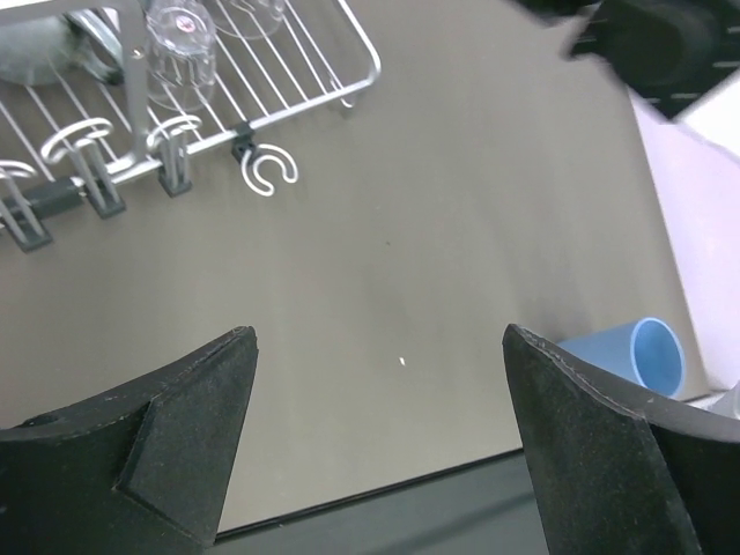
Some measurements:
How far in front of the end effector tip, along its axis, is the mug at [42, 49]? 23.4 centimetres ahead.
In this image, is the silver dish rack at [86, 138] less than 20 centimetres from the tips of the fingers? no
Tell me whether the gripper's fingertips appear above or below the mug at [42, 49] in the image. In the image, the gripper's fingertips are below the mug at [42, 49].
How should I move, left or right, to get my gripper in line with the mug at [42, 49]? Confirmed: left.
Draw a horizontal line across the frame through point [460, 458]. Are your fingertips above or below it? In the frame, the fingertips are above point [460, 458].
